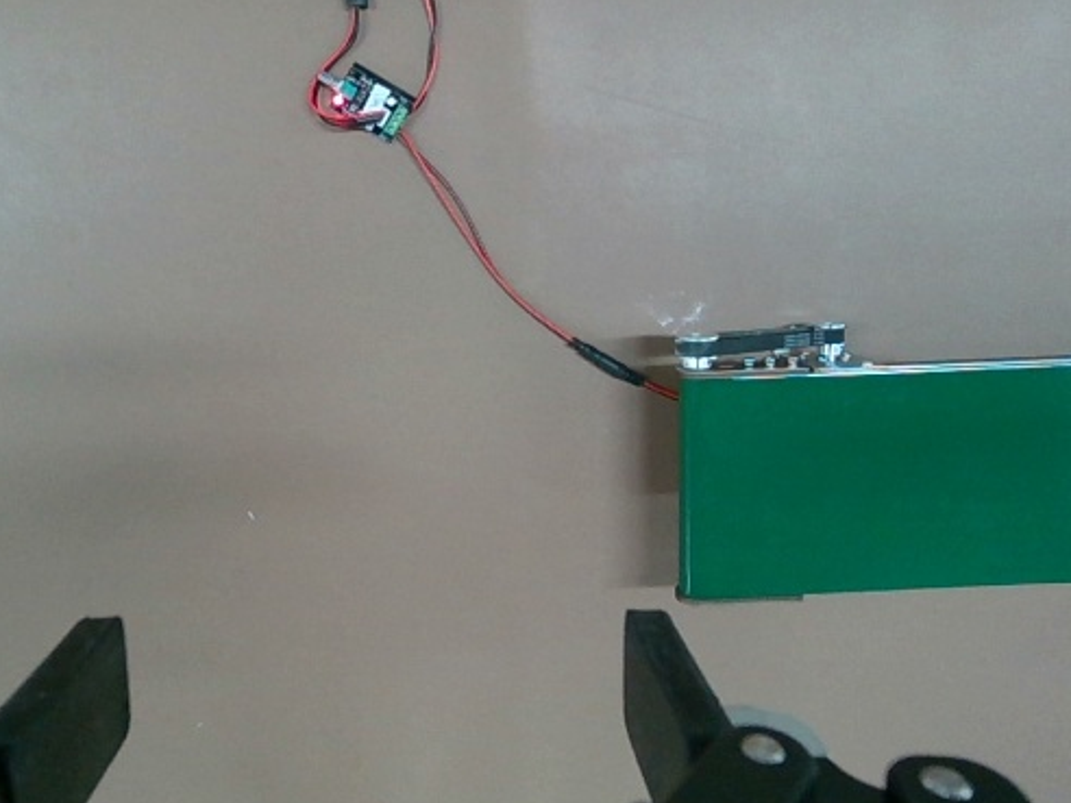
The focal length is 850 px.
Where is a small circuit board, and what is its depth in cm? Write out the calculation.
Location: (366, 96)
Edges: (337, 81), (404, 122)
Span in the image = sqrt((404 - 337)^2 + (122 - 81)^2) = 79 px
Real span: about 5.3 cm
Depth = focal length * real span / span in the image = 850 * 5.3 / 79 = 57.0 cm
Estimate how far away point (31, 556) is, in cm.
62.1
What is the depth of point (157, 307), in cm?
60.0
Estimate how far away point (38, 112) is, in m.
0.581
